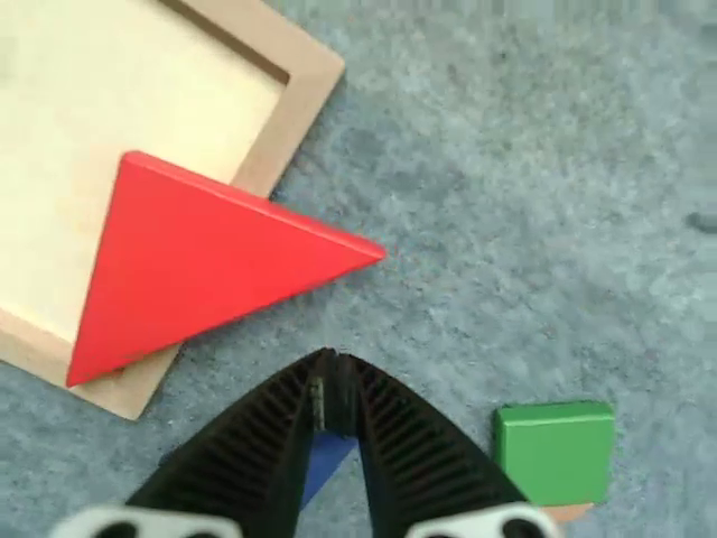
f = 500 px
For this image, is the camera closer to the green square near (553,450) or not, when compared with the red triangle near (212,270)? Answer: Nope.
For this image, is the camera closer to the spot at (115,456) or not, when compared with the spot at (375,225)? Answer: Nope.
For this image, is the camera closer to the spot at (257,201) or not, when compared with the spot at (605,286)? Answer: Yep.
